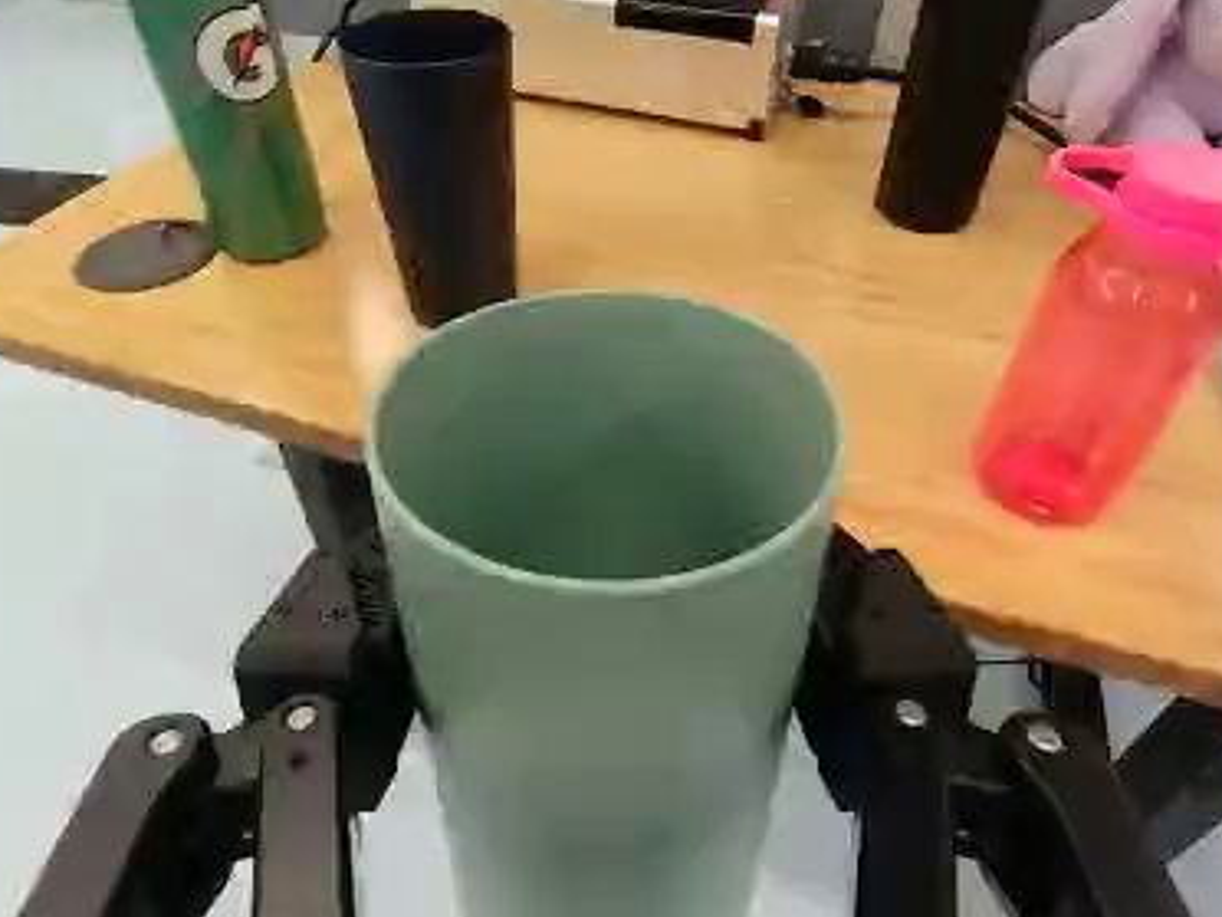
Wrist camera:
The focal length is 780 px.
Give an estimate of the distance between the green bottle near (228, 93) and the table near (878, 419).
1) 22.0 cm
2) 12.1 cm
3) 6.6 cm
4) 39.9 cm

4)

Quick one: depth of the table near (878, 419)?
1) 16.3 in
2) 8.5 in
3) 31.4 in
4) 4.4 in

1)

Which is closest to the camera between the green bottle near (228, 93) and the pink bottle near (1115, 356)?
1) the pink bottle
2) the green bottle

1)

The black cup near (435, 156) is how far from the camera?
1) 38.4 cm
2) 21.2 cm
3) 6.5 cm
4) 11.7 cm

1)

